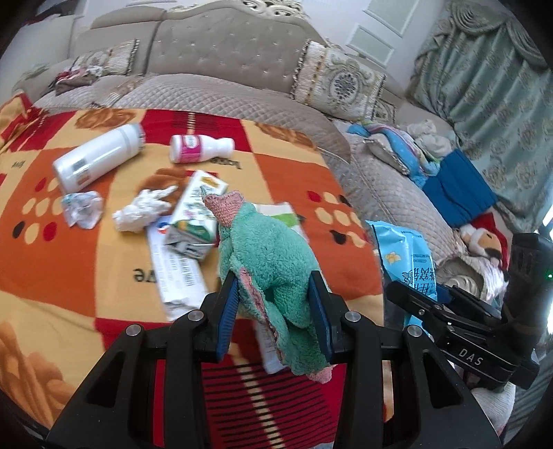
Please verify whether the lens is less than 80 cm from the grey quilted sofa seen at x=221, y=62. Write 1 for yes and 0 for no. 0
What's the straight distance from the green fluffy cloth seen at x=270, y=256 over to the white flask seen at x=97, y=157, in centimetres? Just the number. 30.3
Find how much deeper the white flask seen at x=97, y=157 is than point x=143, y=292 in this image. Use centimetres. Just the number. 3.4
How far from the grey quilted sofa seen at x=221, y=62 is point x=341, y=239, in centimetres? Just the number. 146.6
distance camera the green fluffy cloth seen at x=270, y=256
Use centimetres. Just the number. 11.5
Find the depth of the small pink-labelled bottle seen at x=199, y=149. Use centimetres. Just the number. 32.2
